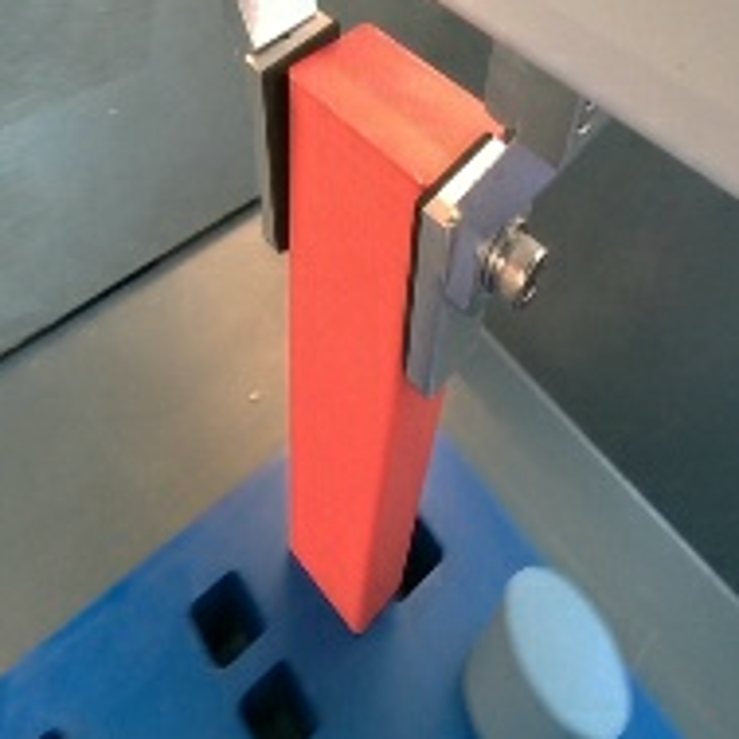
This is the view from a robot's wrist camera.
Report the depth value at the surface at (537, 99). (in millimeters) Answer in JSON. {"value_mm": 97}
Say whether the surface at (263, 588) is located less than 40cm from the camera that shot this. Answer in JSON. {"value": true}
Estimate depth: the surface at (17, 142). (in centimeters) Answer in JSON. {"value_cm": 32.2}
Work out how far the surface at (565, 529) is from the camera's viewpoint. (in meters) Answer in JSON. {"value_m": 0.320}
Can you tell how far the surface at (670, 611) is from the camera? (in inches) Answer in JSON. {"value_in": 12.0}
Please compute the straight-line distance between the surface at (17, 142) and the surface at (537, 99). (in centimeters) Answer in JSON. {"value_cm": 31.8}
